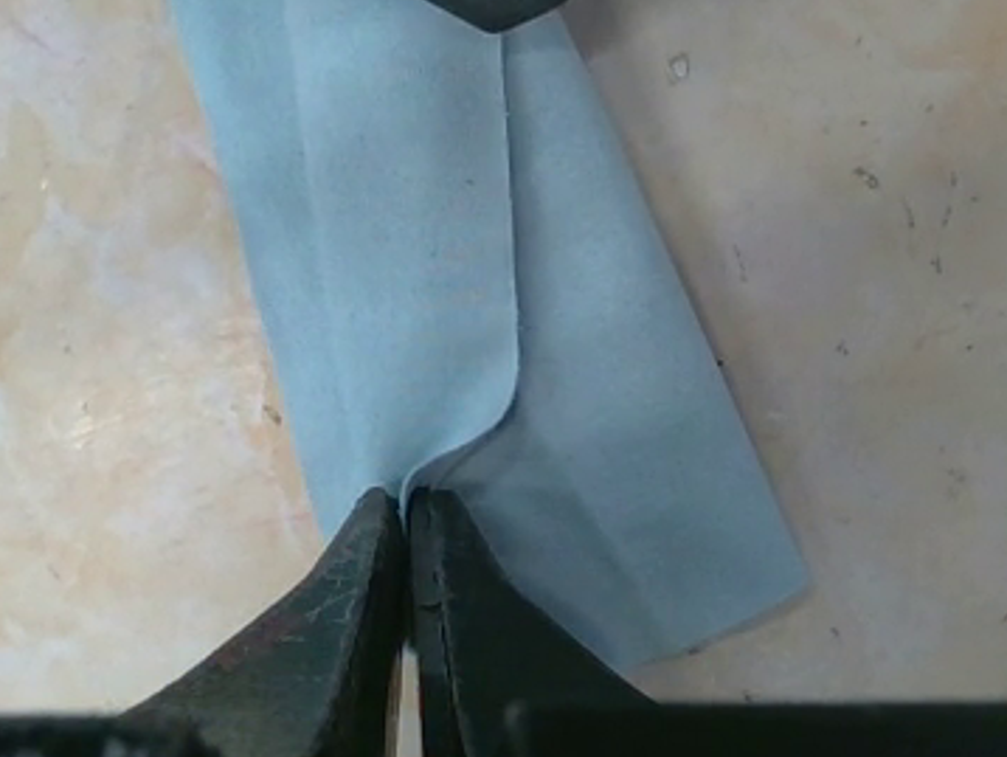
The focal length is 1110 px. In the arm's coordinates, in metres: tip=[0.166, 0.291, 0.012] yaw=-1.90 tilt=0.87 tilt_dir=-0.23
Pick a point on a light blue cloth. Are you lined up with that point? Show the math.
Light blue cloth: pixel (482, 325)
Where the gripper would land, going straight down: (417, 509)
Offset right in the picture ≈ 0.009 m
Offset up in the picture ≈ 0.025 m
Picture right, in the arm's axes = (cos(yaw), sin(yaw)) = (cos(-1.90), sin(-1.90)) = (-0.323, -0.946)
Picture up, in the arm's axes = (-sin(yaw), cos(yaw)) = (0.946, -0.323)
Move = offset right × picture right + offset up × picture up = 0.009 × (-0.323, -0.946) + 0.025 × (0.946, -0.323) = (0.021, -0.017) m
New position = tip + move = (0.166, 0.291) + (0.021, -0.017) = (0.187, 0.274) m
Length of the move = √(0.021² + (-0.017)²) = 0.027 m
Lined up (within 0.02 m)? 0.027 ≥ 0.02, so no
